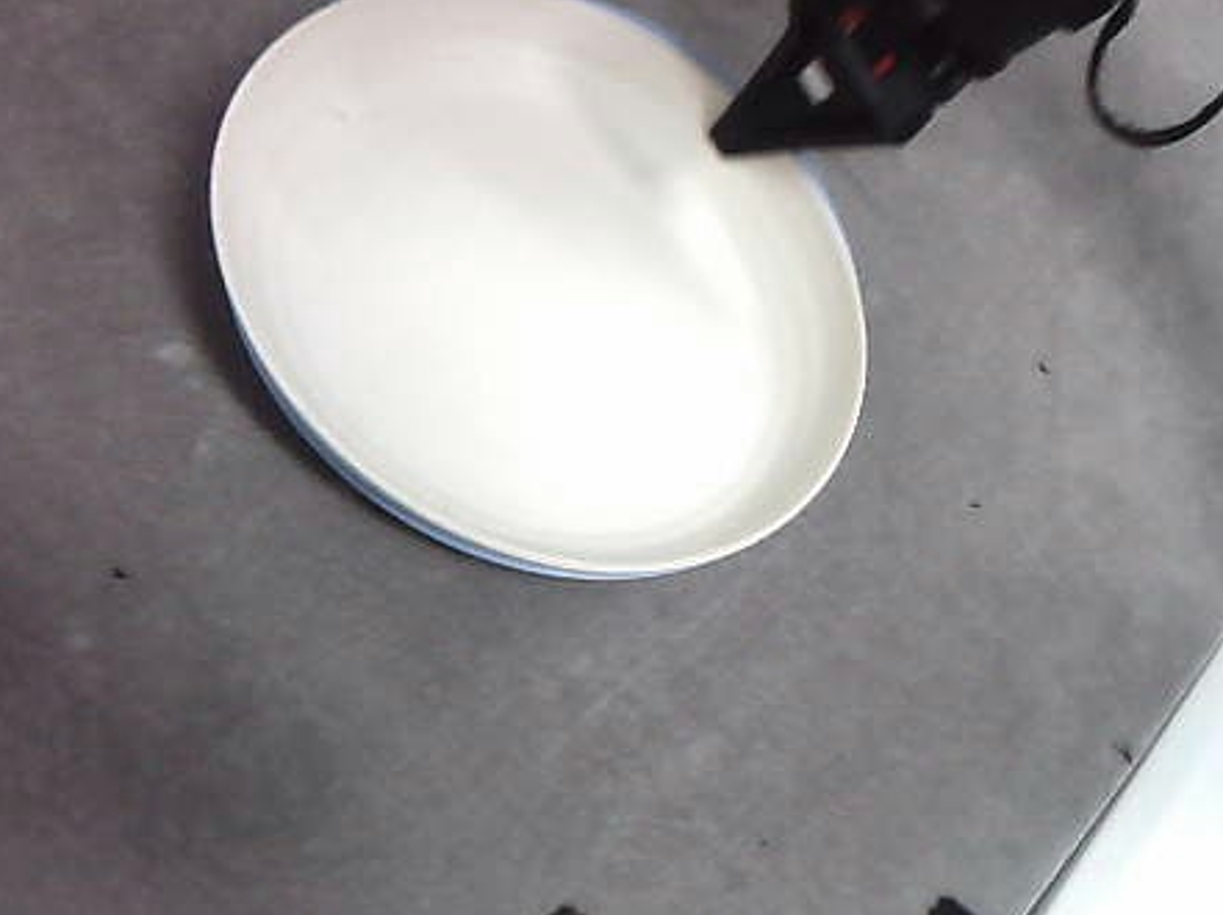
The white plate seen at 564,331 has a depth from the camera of 0.412 m.
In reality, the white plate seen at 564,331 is 0.206 m wide.
